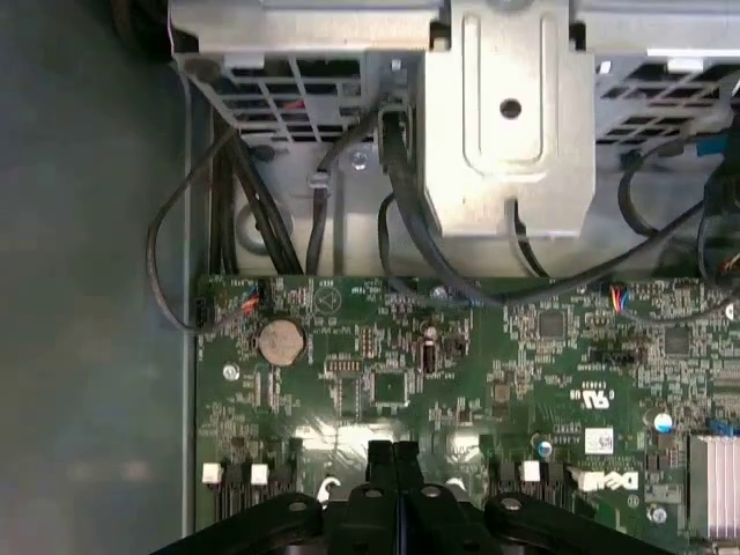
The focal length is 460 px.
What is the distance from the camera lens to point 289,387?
0.686 feet

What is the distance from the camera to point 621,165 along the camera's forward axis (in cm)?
22.5

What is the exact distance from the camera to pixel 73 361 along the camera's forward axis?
0.407 ft

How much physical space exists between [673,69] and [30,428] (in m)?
0.20

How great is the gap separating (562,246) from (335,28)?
5.88 inches

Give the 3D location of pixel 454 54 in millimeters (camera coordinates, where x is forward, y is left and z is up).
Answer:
(129, -25, 64)

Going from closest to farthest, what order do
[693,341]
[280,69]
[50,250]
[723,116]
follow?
[50,250] → [280,69] → [723,116] → [693,341]

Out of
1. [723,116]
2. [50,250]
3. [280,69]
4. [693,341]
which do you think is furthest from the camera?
[693,341]

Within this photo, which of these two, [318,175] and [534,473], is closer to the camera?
[534,473]

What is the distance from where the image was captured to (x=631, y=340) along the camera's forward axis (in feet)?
0.68

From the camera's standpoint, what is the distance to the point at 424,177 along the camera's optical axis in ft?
0.42

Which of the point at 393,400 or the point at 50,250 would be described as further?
the point at 393,400

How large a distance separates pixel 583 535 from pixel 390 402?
11.9 centimetres

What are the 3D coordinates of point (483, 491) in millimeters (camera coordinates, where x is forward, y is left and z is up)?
(207, -53, -95)

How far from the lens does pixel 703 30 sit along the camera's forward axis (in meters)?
0.13

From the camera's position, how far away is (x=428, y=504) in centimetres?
10.7

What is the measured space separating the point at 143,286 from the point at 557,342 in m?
0.18

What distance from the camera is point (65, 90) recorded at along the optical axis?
0.391 ft

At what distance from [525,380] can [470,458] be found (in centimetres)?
4.3

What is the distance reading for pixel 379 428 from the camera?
20.9 cm

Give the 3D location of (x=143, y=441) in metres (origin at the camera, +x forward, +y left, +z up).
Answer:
(0.167, 0.082, -0.058)

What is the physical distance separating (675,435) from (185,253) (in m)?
0.24
